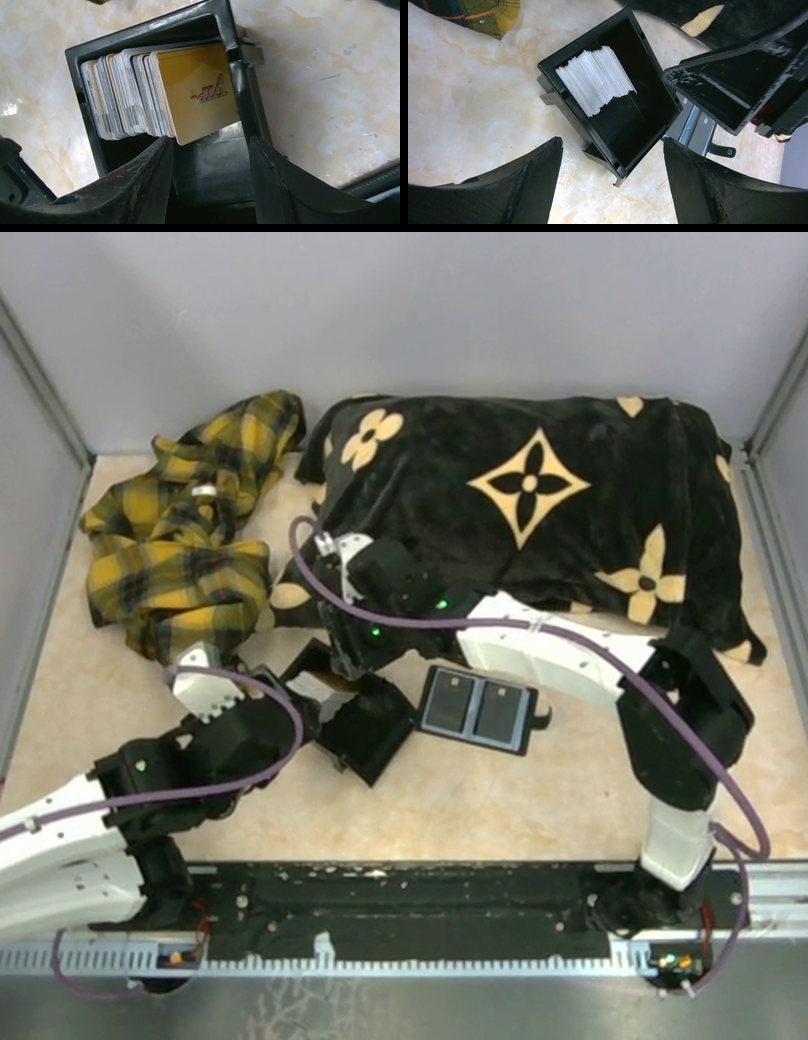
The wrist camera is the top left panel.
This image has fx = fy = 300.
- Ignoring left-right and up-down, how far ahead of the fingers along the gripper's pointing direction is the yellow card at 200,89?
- Around 5.1 cm forward.
